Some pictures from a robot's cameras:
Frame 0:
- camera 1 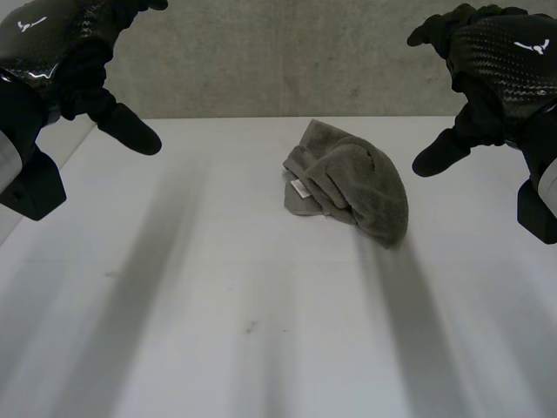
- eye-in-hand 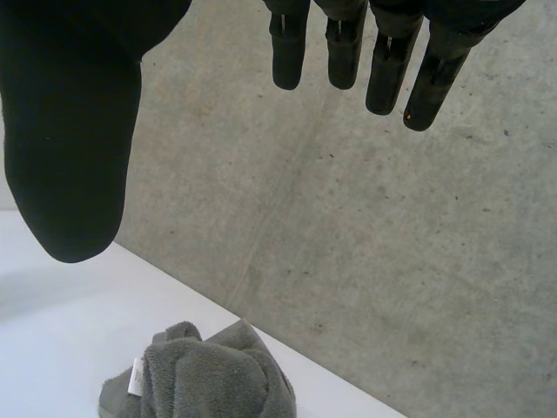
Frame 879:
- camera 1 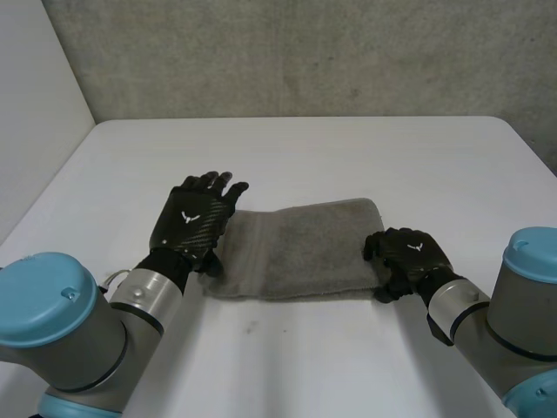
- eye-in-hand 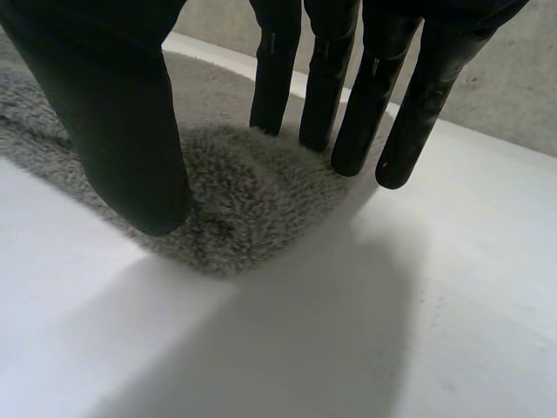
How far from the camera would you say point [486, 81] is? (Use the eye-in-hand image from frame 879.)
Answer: 56.6 cm
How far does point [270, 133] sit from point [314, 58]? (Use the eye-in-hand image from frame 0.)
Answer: 19.2 cm
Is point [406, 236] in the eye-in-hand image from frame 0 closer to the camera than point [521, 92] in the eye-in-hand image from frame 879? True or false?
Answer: False
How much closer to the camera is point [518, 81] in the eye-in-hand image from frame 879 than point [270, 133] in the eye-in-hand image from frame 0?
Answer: 24.4 cm
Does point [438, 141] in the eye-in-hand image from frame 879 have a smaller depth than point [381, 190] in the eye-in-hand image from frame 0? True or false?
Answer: True
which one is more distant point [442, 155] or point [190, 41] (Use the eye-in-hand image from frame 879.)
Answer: Point [190, 41]
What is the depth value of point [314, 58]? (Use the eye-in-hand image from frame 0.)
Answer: 76.2 cm
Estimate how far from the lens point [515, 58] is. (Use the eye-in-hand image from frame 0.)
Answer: 65.0 cm
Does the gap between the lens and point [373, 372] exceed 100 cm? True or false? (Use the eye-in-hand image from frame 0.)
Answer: False
